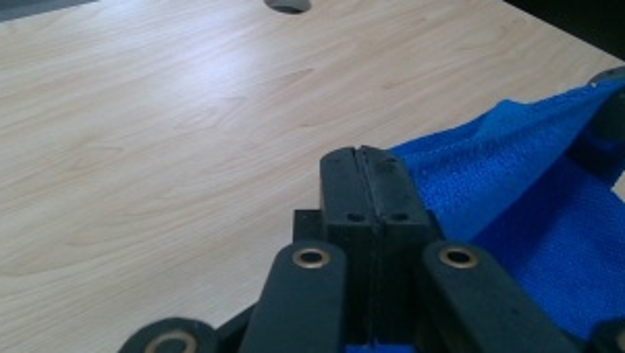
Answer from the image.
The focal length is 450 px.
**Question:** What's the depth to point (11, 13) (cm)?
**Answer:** 135.2

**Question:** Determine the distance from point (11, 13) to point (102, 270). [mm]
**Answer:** 1488

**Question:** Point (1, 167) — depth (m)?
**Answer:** 0.267

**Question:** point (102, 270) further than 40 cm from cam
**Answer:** No

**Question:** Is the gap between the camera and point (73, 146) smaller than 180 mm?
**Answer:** No

